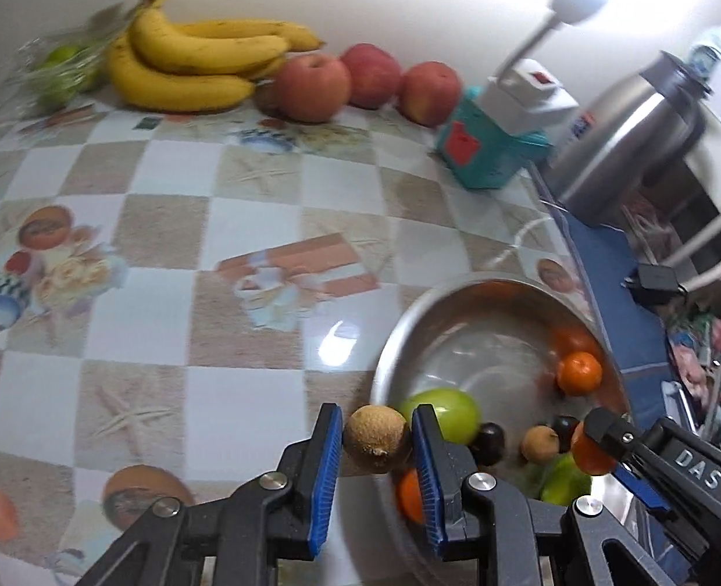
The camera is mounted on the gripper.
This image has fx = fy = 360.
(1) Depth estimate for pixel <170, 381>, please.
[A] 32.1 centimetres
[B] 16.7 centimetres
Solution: [B]
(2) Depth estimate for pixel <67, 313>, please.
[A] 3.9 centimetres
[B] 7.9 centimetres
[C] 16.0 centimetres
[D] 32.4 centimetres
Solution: [C]
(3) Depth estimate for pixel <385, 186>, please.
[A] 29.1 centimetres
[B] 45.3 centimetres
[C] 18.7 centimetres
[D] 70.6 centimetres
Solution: [A]
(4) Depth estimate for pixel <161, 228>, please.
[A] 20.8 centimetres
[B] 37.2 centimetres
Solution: [A]
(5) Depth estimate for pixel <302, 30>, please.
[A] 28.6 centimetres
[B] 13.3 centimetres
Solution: [A]
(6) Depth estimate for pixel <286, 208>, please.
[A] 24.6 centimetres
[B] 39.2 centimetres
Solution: [A]
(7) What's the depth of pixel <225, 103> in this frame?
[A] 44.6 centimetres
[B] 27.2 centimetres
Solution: [B]
